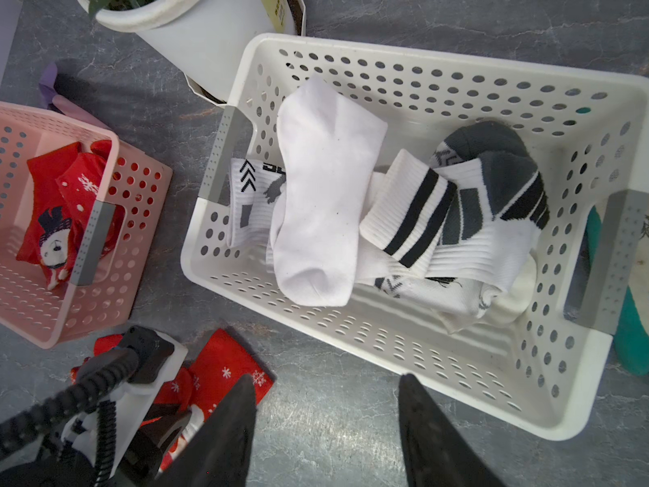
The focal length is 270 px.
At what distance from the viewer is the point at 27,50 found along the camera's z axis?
0.439m

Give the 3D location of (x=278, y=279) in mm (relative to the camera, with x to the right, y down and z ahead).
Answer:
(-37, 27, 220)

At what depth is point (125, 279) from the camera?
320 mm

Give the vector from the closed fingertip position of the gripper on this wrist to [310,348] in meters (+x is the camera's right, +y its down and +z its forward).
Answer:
(-0.015, 0.051, 0.185)

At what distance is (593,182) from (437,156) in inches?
4.14

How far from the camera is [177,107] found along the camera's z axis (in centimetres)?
35.0

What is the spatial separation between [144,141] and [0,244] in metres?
0.272

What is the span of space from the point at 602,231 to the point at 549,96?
0.303ft

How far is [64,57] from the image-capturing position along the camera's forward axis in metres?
0.414

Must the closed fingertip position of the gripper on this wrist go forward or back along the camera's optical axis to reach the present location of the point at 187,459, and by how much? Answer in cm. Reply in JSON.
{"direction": "back", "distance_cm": 3.3}

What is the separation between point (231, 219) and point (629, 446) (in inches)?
14.35

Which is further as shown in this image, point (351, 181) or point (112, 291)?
point (112, 291)

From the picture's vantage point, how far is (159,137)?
0.354 m

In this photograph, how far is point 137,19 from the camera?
0.619ft

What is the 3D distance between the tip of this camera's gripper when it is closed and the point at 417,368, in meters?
0.113

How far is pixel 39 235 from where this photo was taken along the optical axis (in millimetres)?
364

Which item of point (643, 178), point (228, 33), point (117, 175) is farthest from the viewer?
point (117, 175)

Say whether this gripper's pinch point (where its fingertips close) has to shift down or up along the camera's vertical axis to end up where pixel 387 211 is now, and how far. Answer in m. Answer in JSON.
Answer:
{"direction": "up", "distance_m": 0.070}

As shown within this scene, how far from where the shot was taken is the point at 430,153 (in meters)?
0.262

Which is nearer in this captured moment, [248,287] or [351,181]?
[351,181]

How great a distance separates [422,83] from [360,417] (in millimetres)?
283

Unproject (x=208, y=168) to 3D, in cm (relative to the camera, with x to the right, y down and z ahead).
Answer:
(-10.0, -6.0, 23.3)

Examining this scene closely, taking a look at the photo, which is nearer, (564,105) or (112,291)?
(564,105)

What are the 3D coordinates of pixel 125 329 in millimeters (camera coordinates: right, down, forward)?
(-248, 100, 342)

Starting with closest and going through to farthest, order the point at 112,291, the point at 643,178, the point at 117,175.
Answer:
the point at 643,178 → the point at 117,175 → the point at 112,291

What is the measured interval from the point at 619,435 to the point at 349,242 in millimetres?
253

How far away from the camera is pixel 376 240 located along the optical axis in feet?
0.647
